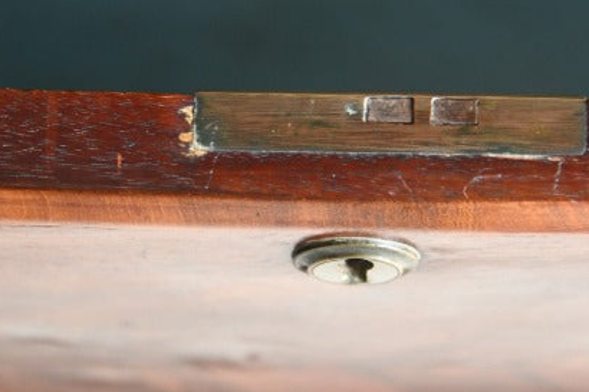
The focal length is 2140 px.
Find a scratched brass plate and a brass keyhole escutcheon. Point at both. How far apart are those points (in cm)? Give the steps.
Scratched brass plate: at (391, 125), depth ≈ 34.6 cm
Brass keyhole escutcheon: at (355, 259), depth ≈ 36.1 cm
Offset in the image plane ≈ 2.3 cm
Depth offset = 36.1 − 34.6 = 1.5 cm
Straight-line distance = √(offset in the image plane² + depth offset²) = √(2.3² + 1.5²) = 2.7 cm
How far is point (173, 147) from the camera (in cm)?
34.8
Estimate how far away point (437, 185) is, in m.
0.34
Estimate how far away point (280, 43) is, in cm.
44.8
